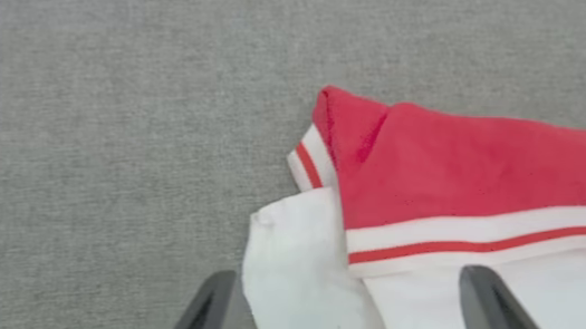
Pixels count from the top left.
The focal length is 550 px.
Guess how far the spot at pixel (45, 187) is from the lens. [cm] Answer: 20.5
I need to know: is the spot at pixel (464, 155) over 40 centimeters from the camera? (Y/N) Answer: N
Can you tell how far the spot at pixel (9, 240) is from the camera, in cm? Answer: 19.6
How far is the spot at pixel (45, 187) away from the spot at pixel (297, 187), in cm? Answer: 8.9
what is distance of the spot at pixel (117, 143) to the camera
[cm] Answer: 21.2
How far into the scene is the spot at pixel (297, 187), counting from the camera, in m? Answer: 0.200
